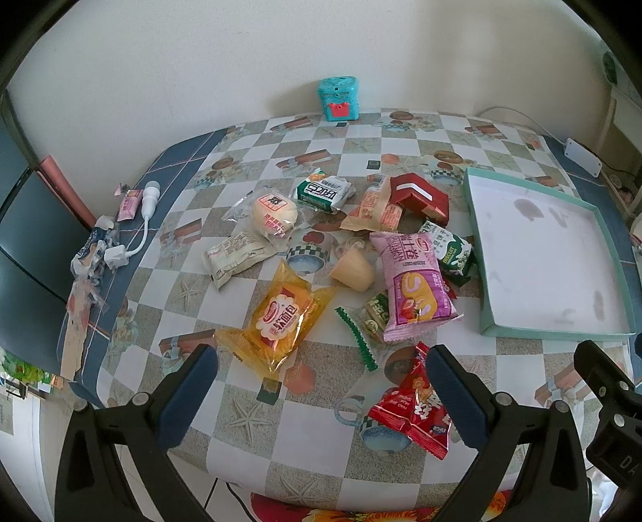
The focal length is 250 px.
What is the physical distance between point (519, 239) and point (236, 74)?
662mm

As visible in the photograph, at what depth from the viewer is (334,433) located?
18.3cm

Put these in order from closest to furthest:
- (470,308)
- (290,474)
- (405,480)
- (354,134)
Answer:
(405,480)
(290,474)
(470,308)
(354,134)

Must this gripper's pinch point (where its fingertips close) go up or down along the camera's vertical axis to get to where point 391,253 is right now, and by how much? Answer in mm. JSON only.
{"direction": "up", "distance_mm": 54}

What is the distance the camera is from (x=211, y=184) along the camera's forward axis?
41.1cm

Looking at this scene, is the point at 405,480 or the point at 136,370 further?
the point at 136,370

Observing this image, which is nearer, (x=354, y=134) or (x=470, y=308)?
(x=470, y=308)

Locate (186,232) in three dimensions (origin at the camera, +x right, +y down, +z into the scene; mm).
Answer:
(-217, -72, 355)

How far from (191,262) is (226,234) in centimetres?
6.5

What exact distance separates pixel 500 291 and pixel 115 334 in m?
0.528

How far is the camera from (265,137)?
18.55 inches

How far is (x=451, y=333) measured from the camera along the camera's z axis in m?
0.210

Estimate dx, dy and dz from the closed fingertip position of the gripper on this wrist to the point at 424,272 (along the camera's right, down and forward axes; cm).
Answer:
(8.4, -3.8, 5.5)

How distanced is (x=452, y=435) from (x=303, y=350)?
0.164m

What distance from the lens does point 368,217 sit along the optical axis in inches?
10.50

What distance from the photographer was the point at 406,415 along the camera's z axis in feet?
0.490

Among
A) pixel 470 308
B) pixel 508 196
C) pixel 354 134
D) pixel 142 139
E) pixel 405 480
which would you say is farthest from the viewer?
pixel 142 139

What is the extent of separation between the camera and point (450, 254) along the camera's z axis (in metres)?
0.224

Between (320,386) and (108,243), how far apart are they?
0.466 meters

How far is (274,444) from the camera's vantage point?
7.23 inches

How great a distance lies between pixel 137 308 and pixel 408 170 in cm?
46.1

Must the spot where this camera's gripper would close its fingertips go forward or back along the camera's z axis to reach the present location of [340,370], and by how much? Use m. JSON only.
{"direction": "forward", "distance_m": 0.084}

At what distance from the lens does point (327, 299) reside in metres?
0.237

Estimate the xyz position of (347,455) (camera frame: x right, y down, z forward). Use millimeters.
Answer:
(23, 153, 170)

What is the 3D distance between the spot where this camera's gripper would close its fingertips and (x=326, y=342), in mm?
105

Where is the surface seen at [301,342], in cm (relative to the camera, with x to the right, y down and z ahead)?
(-1.9, 6.5, 23.5)

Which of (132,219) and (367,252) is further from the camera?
(132,219)
